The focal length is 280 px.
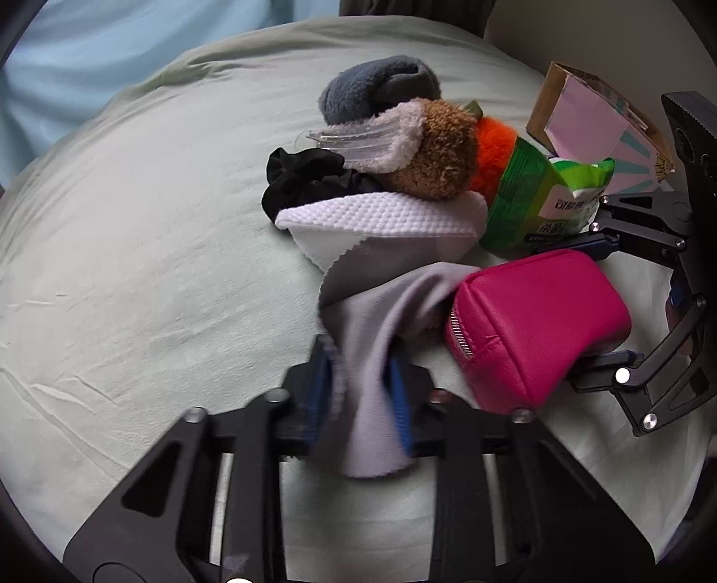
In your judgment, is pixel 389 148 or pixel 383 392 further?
pixel 389 148

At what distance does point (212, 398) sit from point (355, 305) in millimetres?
87

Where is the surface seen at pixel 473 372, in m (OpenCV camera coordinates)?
(0.054, 0.045, 0.117)

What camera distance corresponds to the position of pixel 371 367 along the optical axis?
0.373 ft

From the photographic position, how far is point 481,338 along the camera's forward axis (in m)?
0.111

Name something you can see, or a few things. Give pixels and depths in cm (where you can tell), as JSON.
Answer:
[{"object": "orange plush", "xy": [493, 143], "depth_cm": 15.8}, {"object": "grey cloth", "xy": [371, 315], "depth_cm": 12.2}, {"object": "white waffle cloth", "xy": [380, 215], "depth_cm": 13.6}, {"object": "brown plush", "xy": [438, 147], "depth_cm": 12.4}, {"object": "dark grey plush", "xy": [371, 85]}, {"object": "pale green bed sheet", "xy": [135, 269], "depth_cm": 14.3}]

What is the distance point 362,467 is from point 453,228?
12.5 cm

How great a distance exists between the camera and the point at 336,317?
0.128 meters

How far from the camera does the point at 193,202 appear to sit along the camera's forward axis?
174mm

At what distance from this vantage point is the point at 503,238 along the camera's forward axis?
16.1 centimetres

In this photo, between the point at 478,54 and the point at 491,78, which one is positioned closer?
the point at 491,78

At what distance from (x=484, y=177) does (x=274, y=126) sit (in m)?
0.193

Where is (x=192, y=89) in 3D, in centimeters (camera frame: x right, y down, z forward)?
(-24.4, -27.4, 28.2)

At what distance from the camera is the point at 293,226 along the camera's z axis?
13.3cm

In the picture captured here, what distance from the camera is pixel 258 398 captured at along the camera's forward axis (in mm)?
76

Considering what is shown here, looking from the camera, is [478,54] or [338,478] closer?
[338,478]

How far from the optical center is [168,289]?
0.458ft

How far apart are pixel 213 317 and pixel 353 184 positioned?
107 millimetres
